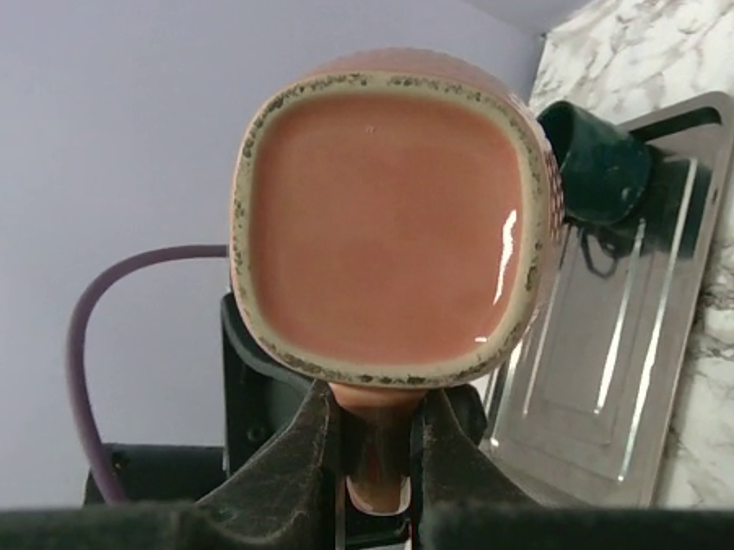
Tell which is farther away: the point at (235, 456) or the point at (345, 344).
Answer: The point at (235, 456), by depth.
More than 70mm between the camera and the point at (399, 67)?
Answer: Yes
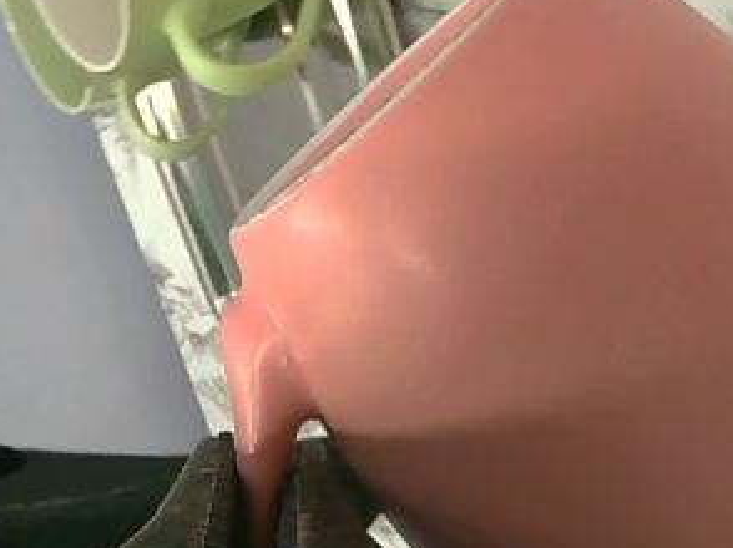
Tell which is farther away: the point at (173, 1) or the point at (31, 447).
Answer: The point at (31, 447), by depth.
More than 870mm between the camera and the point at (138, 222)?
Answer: No
